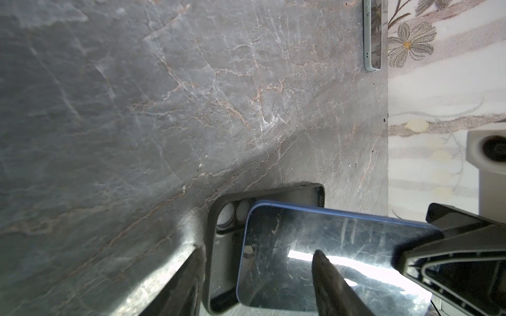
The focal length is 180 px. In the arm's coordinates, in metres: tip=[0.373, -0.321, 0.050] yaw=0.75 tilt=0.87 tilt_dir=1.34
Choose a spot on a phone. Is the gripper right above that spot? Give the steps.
Phone: pixel (371, 24)
Going straight down, the gripper lands at: (218, 234)
Gap right in the picture ≈ 0.285 m
Gap up in the picture ≈ 0.251 m
Picture right, in the arm's axes = (cos(yaw), sin(yaw)) = (cos(0.75), sin(0.75)) = (0.732, 0.682)
Picture up, in the arm's axes = (-sin(yaw), cos(yaw)) = (-0.682, 0.732)
Move = gap right · picture right + gap up · picture up = 0.285 · (0.732, 0.682) + 0.251 · (-0.682, 0.732) = (0.037, 0.378) m
Target = tip + move = (0.373, -0.321) + (0.037, 0.378) = (0.410, 0.057) m
Length of the move = √(0.037² + 0.378²) = 0.380 m
Lined up (within 0.02 m)? 0.380 ≥ 0.02, so no
